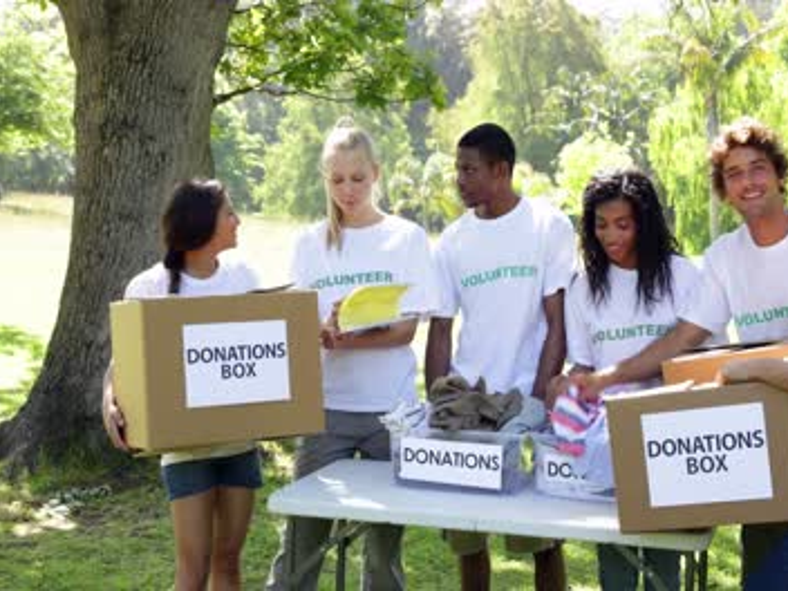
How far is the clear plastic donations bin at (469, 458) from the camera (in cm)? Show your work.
Edge pixels: (394, 461), (523, 463)
True size ~ 32.0 cm
Size in pixels = sqrt((523 - 394)**2 + (463 - 461)**2) = 129 px
Focal length ~ 1130 px
Distance from the camera = focal length * true size / size in pixels = 1130 * 32.0 / 129 = 280.3 cm
